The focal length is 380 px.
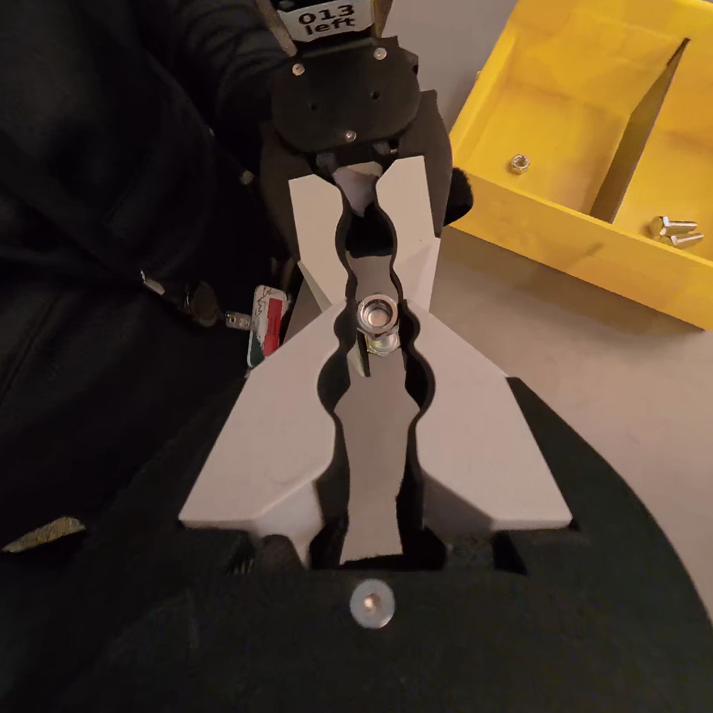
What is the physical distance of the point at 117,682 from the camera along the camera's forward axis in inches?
1.81

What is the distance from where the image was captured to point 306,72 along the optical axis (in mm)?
181

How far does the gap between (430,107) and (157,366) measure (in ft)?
0.76

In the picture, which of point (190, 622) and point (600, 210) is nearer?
point (190, 622)

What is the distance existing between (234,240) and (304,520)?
0.29 m

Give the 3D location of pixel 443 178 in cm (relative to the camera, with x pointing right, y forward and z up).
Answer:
(4.2, 17.5, 8.5)

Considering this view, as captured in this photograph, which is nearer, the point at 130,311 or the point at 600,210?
the point at 130,311

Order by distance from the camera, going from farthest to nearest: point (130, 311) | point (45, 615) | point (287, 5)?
point (45, 615) → point (130, 311) → point (287, 5)

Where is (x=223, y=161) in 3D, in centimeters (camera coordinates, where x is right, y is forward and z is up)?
(-10.6, 30.6, 15.8)

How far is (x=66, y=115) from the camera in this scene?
0.594ft

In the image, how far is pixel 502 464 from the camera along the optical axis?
7.2 centimetres

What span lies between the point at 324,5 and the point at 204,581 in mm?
195

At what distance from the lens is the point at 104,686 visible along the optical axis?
0.150 feet

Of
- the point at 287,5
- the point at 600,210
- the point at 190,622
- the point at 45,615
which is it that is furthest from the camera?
the point at 600,210

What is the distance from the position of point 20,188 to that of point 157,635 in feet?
0.65

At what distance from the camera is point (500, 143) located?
1.228 feet

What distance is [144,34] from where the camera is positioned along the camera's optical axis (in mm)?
271

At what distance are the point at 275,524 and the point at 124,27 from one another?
27.9cm

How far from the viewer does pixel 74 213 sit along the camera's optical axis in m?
0.19

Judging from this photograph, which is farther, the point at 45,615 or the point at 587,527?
the point at 45,615

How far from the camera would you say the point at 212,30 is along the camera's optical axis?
10.13 inches

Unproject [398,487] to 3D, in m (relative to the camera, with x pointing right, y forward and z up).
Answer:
(0.037, 0.327, -0.111)

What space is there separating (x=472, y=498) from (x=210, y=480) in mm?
47
